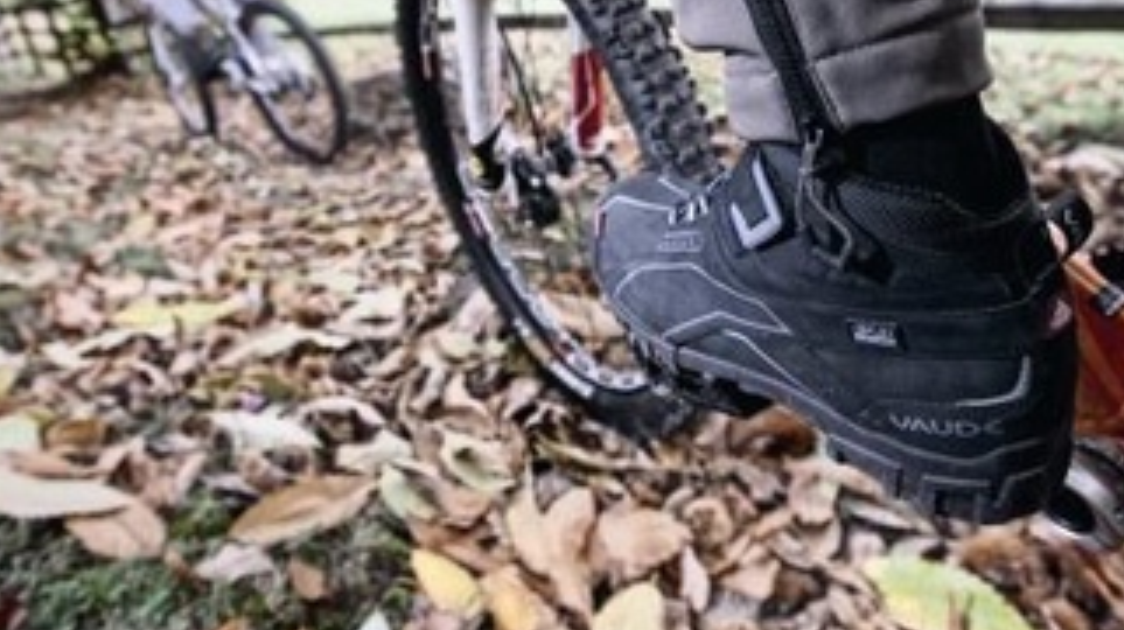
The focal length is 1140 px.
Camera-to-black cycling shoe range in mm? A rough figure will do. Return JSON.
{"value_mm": 619}
